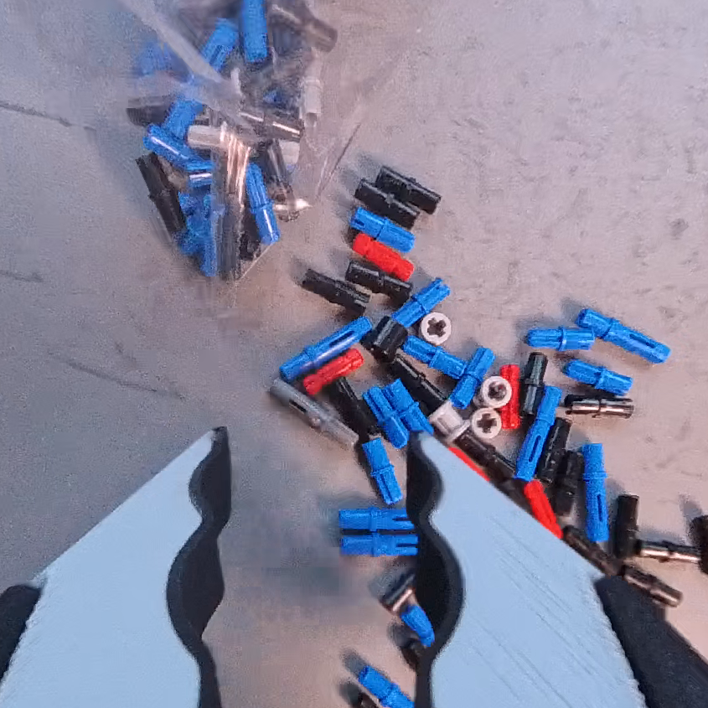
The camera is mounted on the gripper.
<question>Camera distance of pixel [386, 502]? Measure in meters.</question>
<answer>0.159</answer>
<question>What's the 3D distance pixel [639, 3] to pixel [233, 397]? Measure in meters.</question>
<answer>0.145</answer>
<question>Checking: how far is pixel [553, 255] from my camera right now? Measure in meters.</question>
<answer>0.182</answer>
